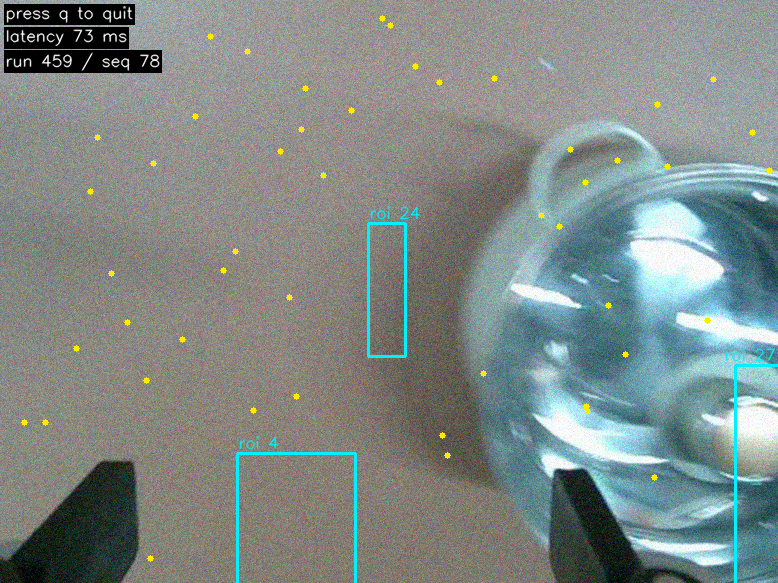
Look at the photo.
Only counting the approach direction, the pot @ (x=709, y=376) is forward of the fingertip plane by 18.5 centimeters.
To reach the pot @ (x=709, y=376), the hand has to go right.
